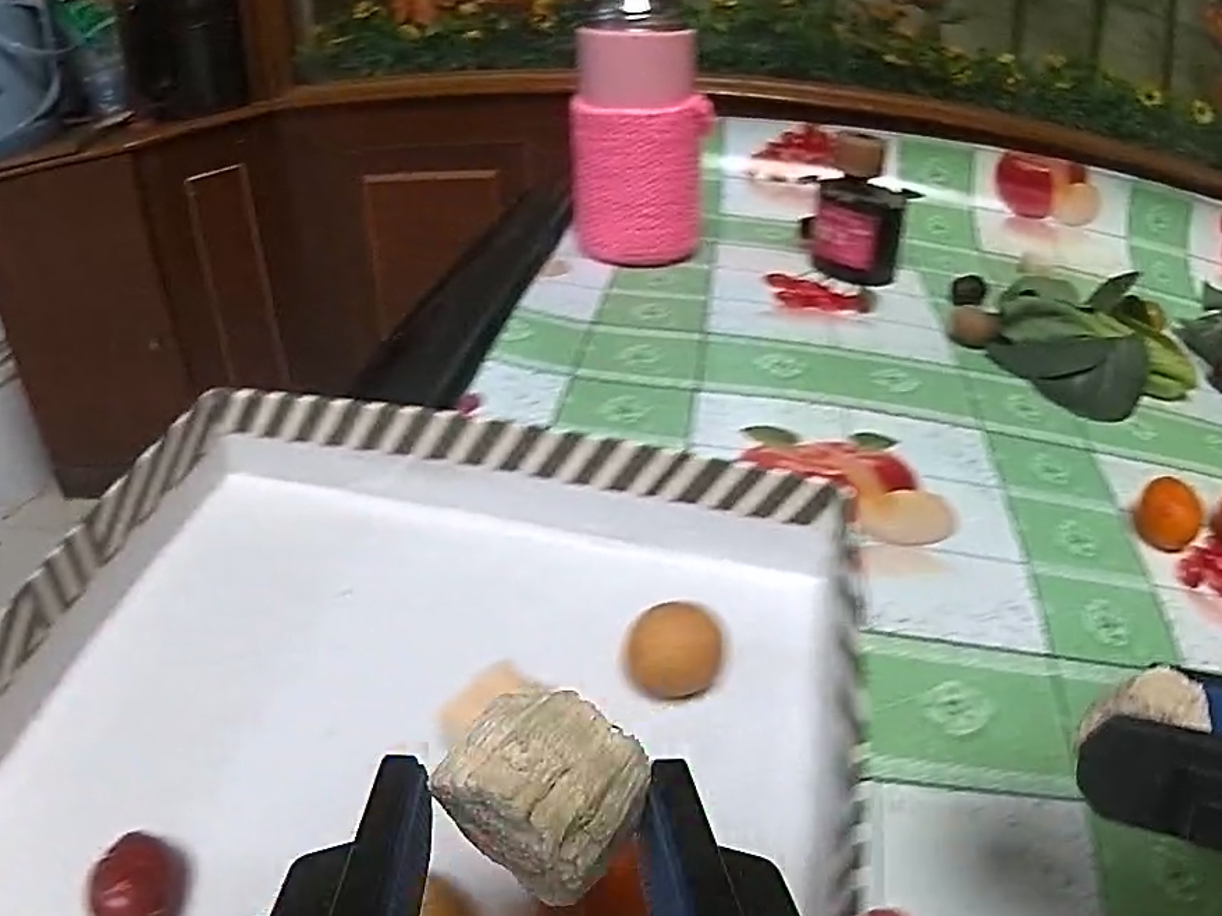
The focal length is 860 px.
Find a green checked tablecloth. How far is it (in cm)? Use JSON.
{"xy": [1001, 454], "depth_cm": 33.8}
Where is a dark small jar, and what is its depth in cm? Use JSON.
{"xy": [855, 231], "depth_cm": 45.5}
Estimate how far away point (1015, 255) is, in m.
0.52
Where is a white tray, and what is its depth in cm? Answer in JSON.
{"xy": [319, 593], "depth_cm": 26.5}
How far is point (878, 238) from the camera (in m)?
0.45
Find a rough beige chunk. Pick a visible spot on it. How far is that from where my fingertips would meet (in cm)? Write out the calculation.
Where the fingertips would meet: at (528, 806), depth ≈ 13.1 cm
Rough beige chunk: at (542, 795), depth ≈ 10.4 cm
Forward = object depth − fingertip depth = 10.4 − 13.1 = -2.7 cm
Right of the fingertips ≈ 0.2 cm
Down from the fingertips ≈ -0.8 cm
Distance = √(forward² + right² + down²) = √((-2.7)² + 0.2² + (-0.8)²) = 2.8 cm
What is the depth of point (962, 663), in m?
0.25
